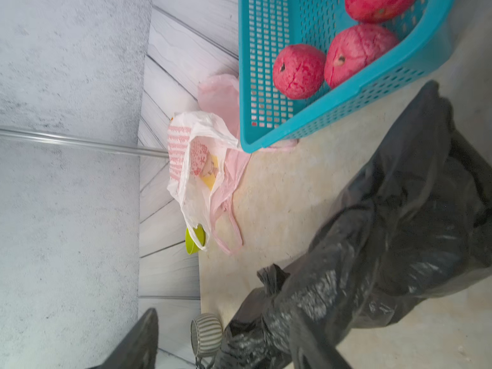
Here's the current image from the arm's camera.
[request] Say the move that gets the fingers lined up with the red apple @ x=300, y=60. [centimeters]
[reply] 9.8 cm right, 10.3 cm up
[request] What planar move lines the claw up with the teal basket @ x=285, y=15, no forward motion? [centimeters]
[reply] 10.1 cm right, 17.4 cm up
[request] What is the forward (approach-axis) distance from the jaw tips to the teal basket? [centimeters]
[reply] around 39.6 cm
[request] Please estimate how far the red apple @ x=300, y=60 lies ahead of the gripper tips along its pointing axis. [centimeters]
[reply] around 26.7 cm
